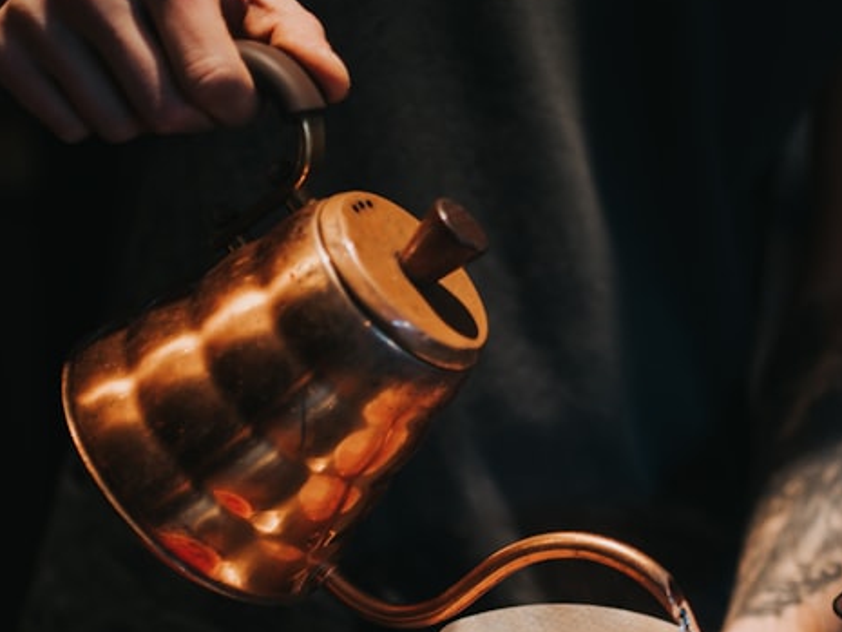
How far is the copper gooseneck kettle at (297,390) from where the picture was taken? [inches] About 34.0 inches
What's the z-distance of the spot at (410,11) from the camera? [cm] About 115.3 centimetres
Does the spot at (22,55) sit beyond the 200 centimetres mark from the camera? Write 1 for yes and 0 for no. 0
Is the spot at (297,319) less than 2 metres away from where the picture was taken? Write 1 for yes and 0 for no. 1
